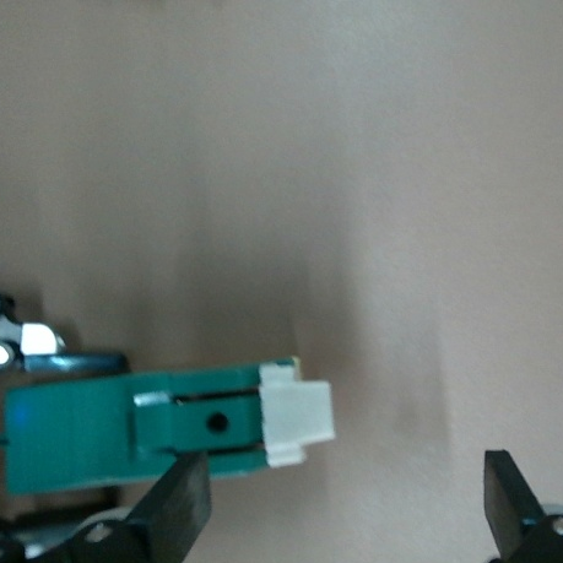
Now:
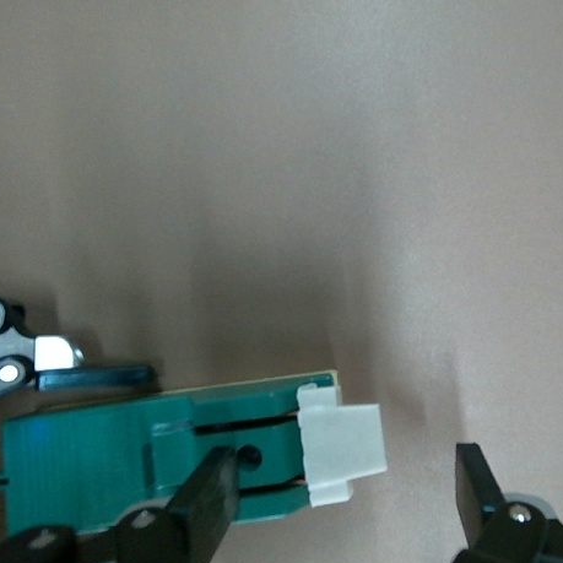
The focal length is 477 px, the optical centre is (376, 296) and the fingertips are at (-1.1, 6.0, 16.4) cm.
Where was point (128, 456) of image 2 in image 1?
[113, 422]
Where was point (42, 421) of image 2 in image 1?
[38, 391]
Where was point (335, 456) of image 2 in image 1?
[291, 424]
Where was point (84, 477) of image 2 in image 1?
[74, 439]
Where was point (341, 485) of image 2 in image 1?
[295, 449]
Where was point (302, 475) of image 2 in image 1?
[261, 439]
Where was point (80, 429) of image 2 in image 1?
[70, 400]
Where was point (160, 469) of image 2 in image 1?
[141, 433]
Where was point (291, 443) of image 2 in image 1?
[253, 412]
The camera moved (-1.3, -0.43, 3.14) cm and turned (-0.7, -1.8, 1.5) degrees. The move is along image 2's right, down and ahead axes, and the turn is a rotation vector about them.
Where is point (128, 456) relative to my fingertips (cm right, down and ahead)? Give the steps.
Match in image 1: (113, 422)
Lens distortion: small
Corrected for the turn = (113, 422) rotated by (0.7, 1.8, -1.5) degrees = (136, 420)
Parallax in y = 420 - 456 = -36 px
Pixels from centre = 420 - 296 = 124 px
Depth = (focal length * move down - pixels from centre * move ahead) / parallax = (477 * (-0.43) - 124 * 3.14) / (-36) = (-205.11 - 389.36) / (-36) = -594.47 / (-36) = 16.5 cm
Right of the camera = (x - centre x) * depth / focal length = (128 - 376) * 16.5 / 477 = -8.6 cm
Down from the camera = (y - centre y) * depth / focal length = (456 - 296) * 16.5 / 477 = 5.5 cm
From the fingertips = (right, down, depth) - fingertips = (-8.6, 5.5, 16.5) - (-1.1, 6.0, 16.4) = (-7.5, -0.5, 0.1) cm
Would the fingertips close on that exact spot? no
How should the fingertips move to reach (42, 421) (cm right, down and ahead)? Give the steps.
Match in image 1: (38, 391)
Lens distortion: small
Corrected for the turn = (38, 391) rotated by (0.7, 1.8, -1.5) degrees = (63, 391)
Parallax in y = 391 - 421 = -30 px
Pixels from centre = 391 - 296 = 95 px
Depth = (focal length * move down - pixels from centre * move ahead) / parallax = (477 * (-0.43) - 95 * 3.14) / (-30) = (-205.11 - 298.3) / (-30) = -503.41 / (-30) = 16.8 cm
Right of the camera ~ -11.9 cm
Down from the camera ~ 4.5 cm
From the fingertips = (right, down, depth) - fingertips = (-11.9, 4.5, 16.8) - (-1.1, 6.0, 16.4) = (-10.8, -1.5, 0.4) cm
Would the fingertips close on that exact spot? no
